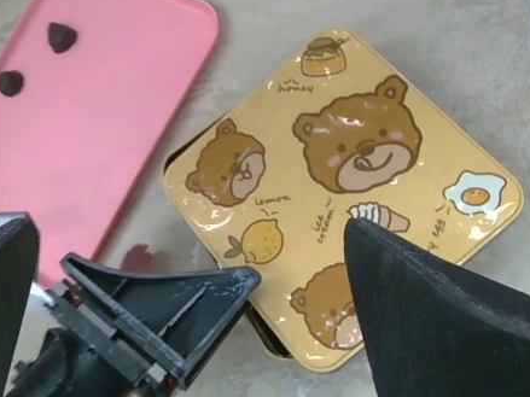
<question>How much left-right adjustment before the fingers are lined up with the pink tray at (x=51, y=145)?</question>
<answer>0.142 m left, roughly.</answer>
<question>In gripper-forward terms, how far away is the pink tray from the tips?</question>
<answer>I'd say 0.271 m.</answer>
